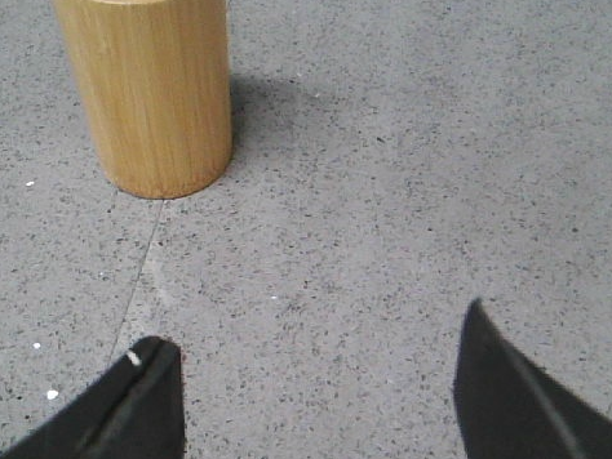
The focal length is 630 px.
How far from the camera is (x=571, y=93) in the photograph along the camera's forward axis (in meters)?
0.441

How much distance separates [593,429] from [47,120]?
1.286ft

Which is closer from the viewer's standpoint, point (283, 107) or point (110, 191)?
point (110, 191)

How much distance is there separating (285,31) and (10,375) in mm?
302

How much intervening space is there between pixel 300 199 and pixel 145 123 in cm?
10.1

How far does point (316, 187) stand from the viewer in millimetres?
380

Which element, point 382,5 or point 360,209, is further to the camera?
point 382,5

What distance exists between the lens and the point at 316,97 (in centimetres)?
42.8

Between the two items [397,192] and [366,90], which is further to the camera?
[366,90]

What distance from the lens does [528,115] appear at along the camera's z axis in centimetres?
42.6

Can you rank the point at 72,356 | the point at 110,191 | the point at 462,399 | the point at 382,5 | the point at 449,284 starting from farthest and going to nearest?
the point at 382,5 → the point at 110,191 → the point at 449,284 → the point at 72,356 → the point at 462,399

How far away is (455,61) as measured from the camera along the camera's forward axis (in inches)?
18.02

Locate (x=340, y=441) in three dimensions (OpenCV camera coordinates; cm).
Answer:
(1.5, 9.5, 29.0)

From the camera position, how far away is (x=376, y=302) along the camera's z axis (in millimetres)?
334

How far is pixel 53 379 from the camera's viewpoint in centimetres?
30.1

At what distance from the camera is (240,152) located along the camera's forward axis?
39.4 centimetres

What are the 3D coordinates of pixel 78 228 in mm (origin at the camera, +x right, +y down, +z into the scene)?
(-126, 0, 354)

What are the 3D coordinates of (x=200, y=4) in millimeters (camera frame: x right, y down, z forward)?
(-47, -101, 283)

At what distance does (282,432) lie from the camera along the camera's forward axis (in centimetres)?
29.1

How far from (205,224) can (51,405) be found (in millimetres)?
120

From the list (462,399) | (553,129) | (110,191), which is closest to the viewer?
(462,399)

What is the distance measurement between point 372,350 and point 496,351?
0.722 feet
